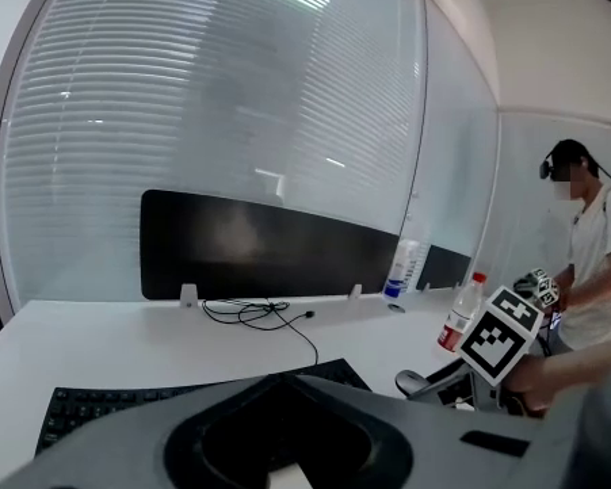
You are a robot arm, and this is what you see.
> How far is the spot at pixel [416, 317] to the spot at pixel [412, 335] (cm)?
17.1 centimetres
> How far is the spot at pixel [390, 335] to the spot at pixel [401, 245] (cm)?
39.9 centimetres
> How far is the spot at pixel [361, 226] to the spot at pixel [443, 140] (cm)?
68.6 centimetres
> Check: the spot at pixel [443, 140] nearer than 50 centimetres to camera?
no
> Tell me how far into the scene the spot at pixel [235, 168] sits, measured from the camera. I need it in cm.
45.3 centimetres
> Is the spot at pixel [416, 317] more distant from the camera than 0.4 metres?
yes
